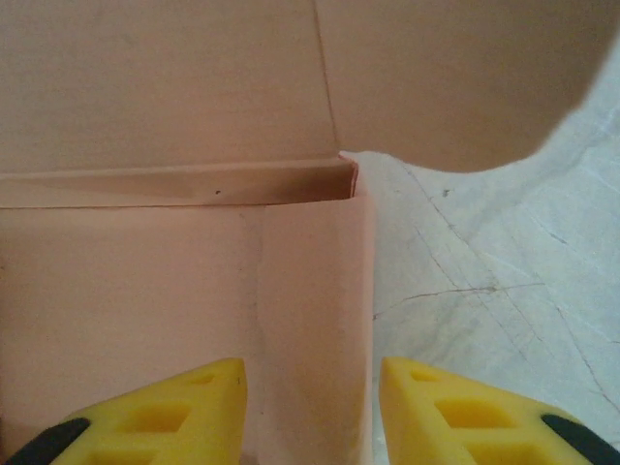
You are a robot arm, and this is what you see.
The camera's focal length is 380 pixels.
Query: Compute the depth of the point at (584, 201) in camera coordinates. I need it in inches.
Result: 4.3 inches
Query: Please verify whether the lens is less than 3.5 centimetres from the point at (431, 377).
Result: no
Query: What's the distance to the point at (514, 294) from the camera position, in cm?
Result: 11.2 centimetres
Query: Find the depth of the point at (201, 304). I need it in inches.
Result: 5.2 inches
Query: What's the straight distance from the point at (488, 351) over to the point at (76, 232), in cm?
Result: 14.8 centimetres
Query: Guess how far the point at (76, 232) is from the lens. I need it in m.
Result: 0.141 metres
